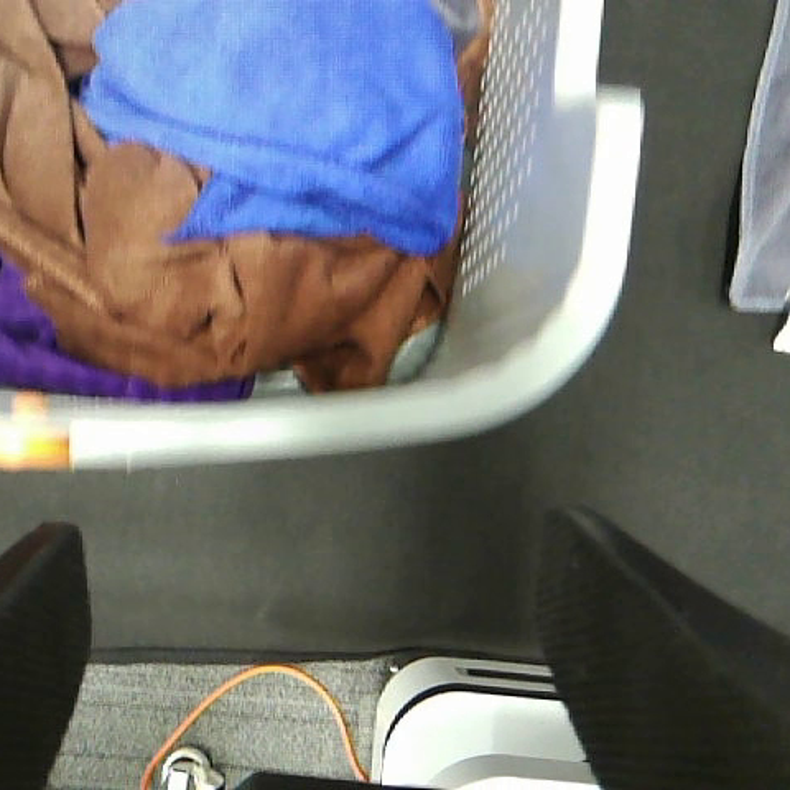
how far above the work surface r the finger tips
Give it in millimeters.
243 mm.
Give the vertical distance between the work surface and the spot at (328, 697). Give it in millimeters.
0 mm.
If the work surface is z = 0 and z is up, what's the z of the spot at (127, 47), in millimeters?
50 mm.
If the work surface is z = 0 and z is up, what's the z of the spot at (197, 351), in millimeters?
56 mm.
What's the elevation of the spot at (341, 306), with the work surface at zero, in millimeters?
54 mm.
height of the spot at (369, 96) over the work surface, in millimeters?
62 mm.
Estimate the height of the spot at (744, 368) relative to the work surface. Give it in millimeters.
0 mm.
